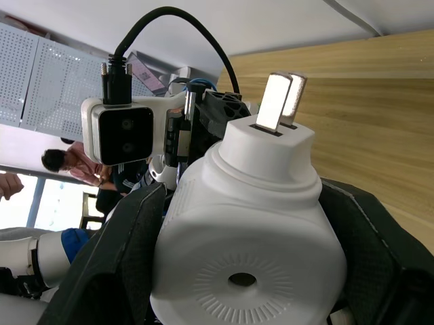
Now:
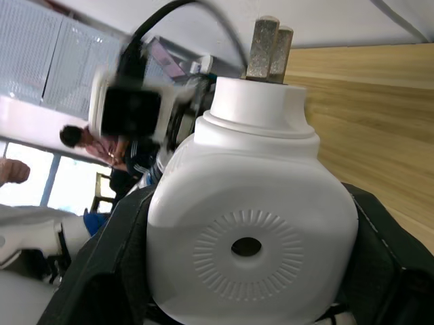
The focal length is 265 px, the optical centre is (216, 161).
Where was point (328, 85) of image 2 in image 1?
hidden
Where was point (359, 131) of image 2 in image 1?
[328, 123]
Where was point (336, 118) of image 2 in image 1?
[306, 114]
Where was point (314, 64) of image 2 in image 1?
[283, 65]
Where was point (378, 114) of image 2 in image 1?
[343, 106]
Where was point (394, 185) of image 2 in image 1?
[362, 172]
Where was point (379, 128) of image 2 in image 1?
[345, 119]
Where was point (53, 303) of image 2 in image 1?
on the gripper
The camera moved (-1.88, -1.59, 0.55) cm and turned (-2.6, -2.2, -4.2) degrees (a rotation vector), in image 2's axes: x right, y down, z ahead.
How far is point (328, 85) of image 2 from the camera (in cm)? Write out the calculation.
Same point in image 1: hidden, so can't triangulate
Depth by eye: about 42.8 cm
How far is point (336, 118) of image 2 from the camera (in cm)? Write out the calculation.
Same point in image 1: (306, 114)
Lens distortion: small
With the camera's turn undone = (306, 114) rotated by (2.6, 2.2, 4.2) degrees = (322, 108)
Disparity in x = 322 - 336 = -14 px
Pixels from centre = 322 - 216 = 106 px
Depth = (focal length * move right - pixels from centre * move ahead) / disparity = (265 * (-1.88) - 106 * 0.55) / (-14) = (-498.2 - 58.3) / (-14) = -556.5 / (-14) = 39.8 cm
